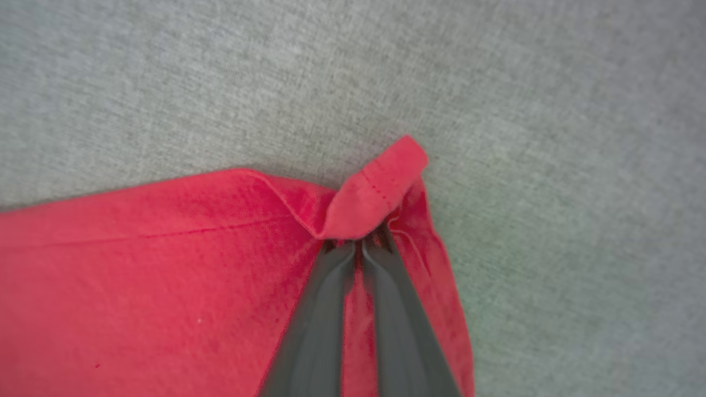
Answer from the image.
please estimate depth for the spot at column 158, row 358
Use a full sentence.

The distance between the lens and the spot at column 158, row 358 is 0.096 m.

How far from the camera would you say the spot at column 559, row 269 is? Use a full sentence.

The camera depth at the spot at column 559, row 269 is 0.097 m.

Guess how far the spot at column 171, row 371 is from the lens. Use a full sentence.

The spot at column 171, row 371 appears at a camera distance of 0.097 m.

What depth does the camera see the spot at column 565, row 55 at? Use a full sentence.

The camera sees the spot at column 565, row 55 at a depth of 0.080 m.

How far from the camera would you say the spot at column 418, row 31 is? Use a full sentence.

The camera is separated from the spot at column 418, row 31 by 0.076 m.

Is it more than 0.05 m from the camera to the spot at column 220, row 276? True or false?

true

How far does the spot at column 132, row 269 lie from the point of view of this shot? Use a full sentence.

The spot at column 132, row 269 is at a depth of 0.089 m.

